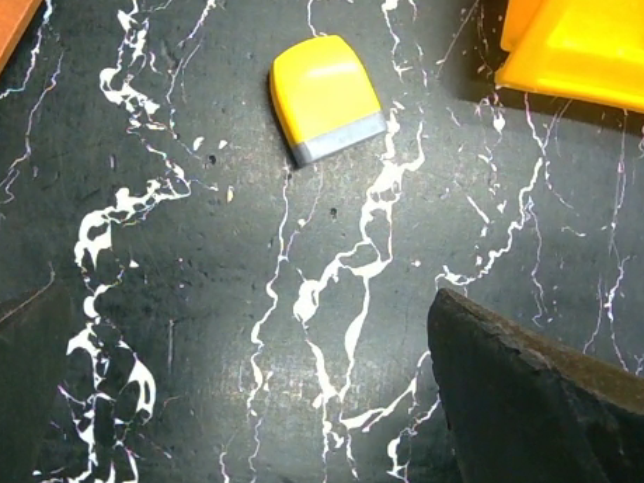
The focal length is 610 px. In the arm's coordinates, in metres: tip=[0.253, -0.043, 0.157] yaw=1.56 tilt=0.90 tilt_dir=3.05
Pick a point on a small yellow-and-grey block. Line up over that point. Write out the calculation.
Small yellow-and-grey block: at (324, 94)
Where the gripper would land: (219, 269)
Error right in the picture ~ 0.046 m
Error up in the picture ~ 0.080 m
Picture right, in the arm's axes = (cos(yaw), sin(yaw)) = (cos(1.56), sin(1.56)) = (0.011, 1.000)
Picture up, in the arm's axes = (-sin(yaw), cos(yaw)) = (-1.000, 0.011)
Move = error right * picture right + error up * picture up = 0.046 * (0.011, 1.000) + 0.080 * (-1.000, 0.011) = (-0.079, 0.047) m
Goal = tip + move = (0.253, -0.043) + (-0.079, 0.047) = (0.174, 0.004) m
Distance to move = sqrt((-0.079)**2 + 0.047**2) = 0.092 m
Lined up already (within 0.02 m)? 0.092 >= 0.02, so no
